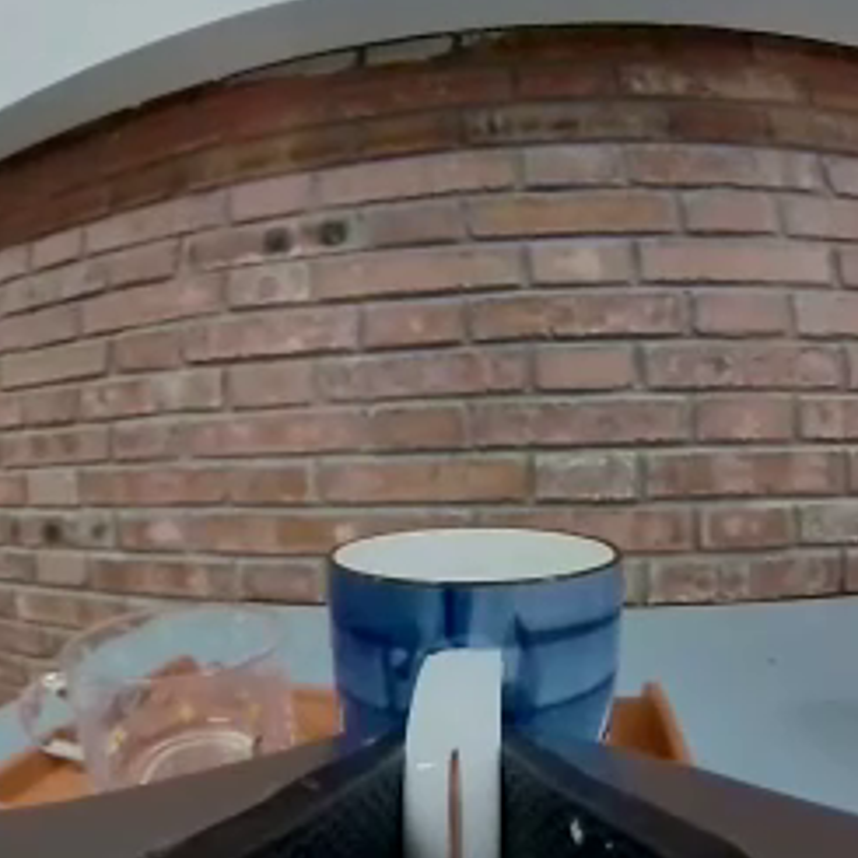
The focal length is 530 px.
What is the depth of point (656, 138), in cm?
51.5
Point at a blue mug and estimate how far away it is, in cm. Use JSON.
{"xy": [474, 621], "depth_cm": 11.3}
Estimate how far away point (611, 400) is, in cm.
54.2
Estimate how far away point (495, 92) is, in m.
0.535
